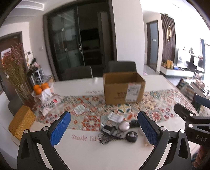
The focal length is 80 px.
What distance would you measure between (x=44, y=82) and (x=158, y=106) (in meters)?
2.190

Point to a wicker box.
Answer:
(21, 124)

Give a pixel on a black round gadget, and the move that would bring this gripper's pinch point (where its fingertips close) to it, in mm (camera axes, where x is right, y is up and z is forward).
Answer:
(131, 136), offset (119, -170, 160)

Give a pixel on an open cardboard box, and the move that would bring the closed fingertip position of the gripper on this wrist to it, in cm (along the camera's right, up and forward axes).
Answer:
(123, 89), offset (10.6, 3.4, 30.2)

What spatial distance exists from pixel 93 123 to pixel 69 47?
5.697 ft

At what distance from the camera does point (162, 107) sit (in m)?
0.425

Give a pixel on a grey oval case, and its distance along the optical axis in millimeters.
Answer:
(124, 125), 340 millimeters

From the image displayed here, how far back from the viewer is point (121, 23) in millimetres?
1129

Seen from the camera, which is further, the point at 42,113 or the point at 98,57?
the point at 98,57

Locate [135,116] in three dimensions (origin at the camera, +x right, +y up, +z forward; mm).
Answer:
(173, -154, 412)

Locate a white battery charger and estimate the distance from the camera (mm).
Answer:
(115,117), 412 mm

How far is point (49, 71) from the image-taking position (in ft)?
5.524

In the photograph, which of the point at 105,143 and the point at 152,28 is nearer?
the point at 105,143

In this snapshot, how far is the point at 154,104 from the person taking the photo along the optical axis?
0.457 meters

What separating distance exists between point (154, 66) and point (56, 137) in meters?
4.157

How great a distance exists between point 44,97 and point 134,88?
1.976 feet

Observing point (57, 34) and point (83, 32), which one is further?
point (83, 32)

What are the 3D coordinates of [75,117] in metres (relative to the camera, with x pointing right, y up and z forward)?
(-0.171, -0.173, 0.438)

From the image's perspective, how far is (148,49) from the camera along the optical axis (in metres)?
3.066

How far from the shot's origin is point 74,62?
1729 millimetres

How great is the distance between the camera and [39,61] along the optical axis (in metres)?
1.509

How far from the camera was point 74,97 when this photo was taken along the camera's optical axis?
606 mm

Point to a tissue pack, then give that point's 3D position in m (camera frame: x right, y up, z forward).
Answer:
(48, 103), at (-0.398, -0.103, 0.473)
